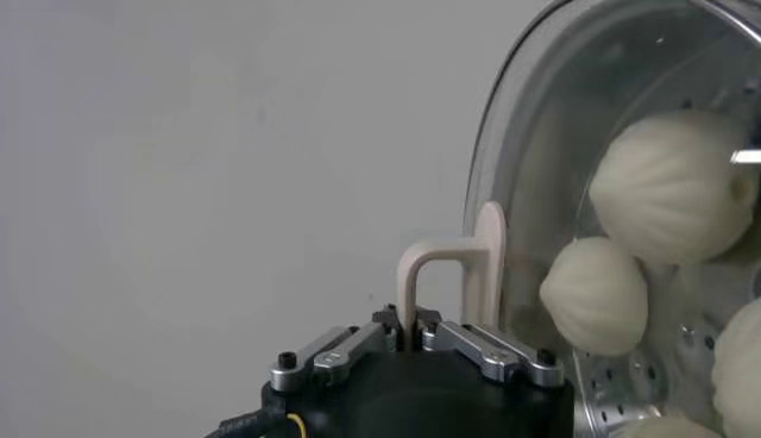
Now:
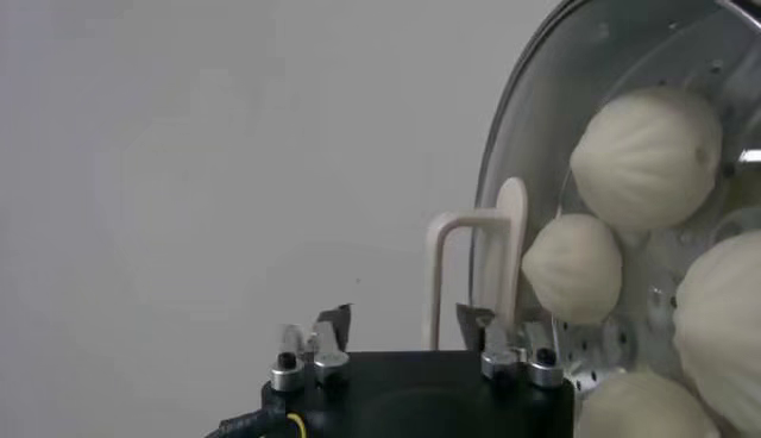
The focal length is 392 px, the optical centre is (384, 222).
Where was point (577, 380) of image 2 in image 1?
[602, 411]
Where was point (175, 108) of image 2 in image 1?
[180, 131]
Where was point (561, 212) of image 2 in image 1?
[578, 236]
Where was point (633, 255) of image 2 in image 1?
[660, 284]
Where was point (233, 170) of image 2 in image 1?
[240, 191]
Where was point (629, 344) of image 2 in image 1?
[659, 381]
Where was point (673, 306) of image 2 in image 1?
[709, 349]
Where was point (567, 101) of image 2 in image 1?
[583, 120]
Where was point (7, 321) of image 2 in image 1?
[23, 348]
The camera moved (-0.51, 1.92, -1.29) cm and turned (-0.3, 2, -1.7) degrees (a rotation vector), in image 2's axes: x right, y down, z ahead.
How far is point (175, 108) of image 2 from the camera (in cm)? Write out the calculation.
Same point in image 1: (180, 131)
Lens distortion: small
Corrected for the turn = (180, 131) rotated by (0.3, -2, 1.7) degrees = (165, 121)
Parallax in y = 121 - 108 = 13 px
Pixels from centre = 121 - 222 = -101 px
Depth = (focal length × move down - pixels from centre × move ahead) / parallax = (392 × 1.92 - (-101) × (-1.29)) / 13 = (752.64 - 130.29) / 13 = 622.35 / 13 = 47.9 cm
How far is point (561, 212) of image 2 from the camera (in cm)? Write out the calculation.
Same point in image 1: (578, 236)
Lens distortion: small
Corrected for the turn = (578, 236) rotated by (0.3, -2, 1.7) degrees = (561, 239)
Parallax in y = 239 - 212 = 27 px
Pixels from centre = 239 - 222 = 17 px
Depth = (focal length × move down - pixels from centre × move ahead) / parallax = (392 × 1.92 - 17 × (-1.29)) / 27 = (752.64 - (-21.93)) / 27 = 774.57 / 27 = 28.7 cm
